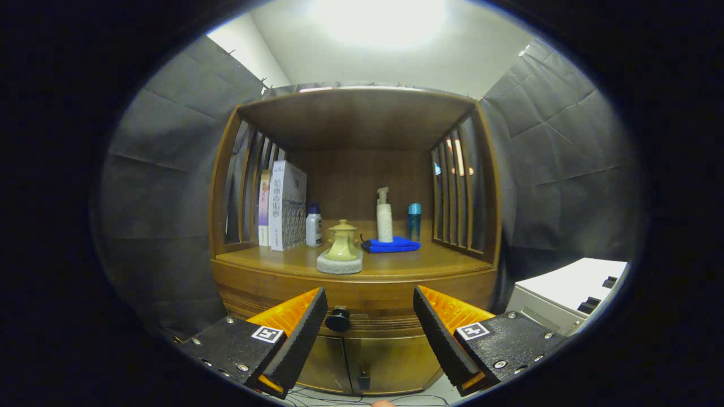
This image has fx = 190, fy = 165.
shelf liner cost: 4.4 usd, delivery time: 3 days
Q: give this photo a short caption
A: gripper facing a wooden cabinet shelf
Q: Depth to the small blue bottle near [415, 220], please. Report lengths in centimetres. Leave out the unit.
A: 52.6
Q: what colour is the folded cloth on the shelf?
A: bright blue
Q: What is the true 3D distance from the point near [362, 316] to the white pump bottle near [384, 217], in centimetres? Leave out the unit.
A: 33.6
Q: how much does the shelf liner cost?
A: 4.4 usd
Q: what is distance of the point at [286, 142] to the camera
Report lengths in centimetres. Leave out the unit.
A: 52.8
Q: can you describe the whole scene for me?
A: a two-jawed gripper points at a wooden cabinet with an open shelf holding books or boxes, a few bottles, a yellowish-green lidded pot on a pale round base and a folded cloth. dark grey sheets hang on both sides, and a bright light shines on the ceiling above.
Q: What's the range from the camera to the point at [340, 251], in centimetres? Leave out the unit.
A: 28.5
